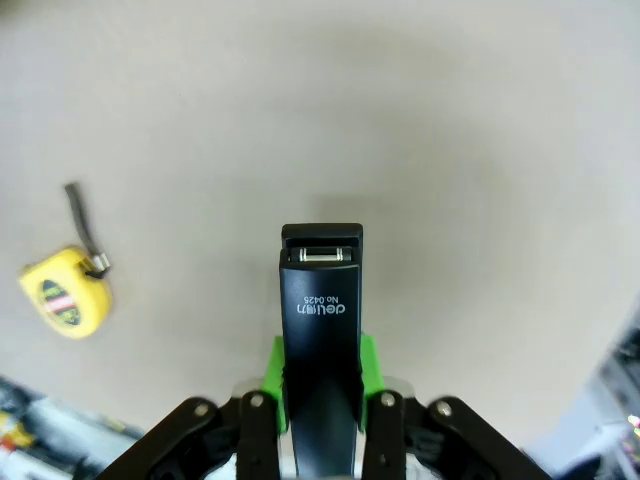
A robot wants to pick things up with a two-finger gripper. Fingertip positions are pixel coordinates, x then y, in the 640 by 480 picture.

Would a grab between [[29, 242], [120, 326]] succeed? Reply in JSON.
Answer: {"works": true}

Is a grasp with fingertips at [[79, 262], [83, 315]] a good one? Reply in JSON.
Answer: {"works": false, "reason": "too_narrow"}

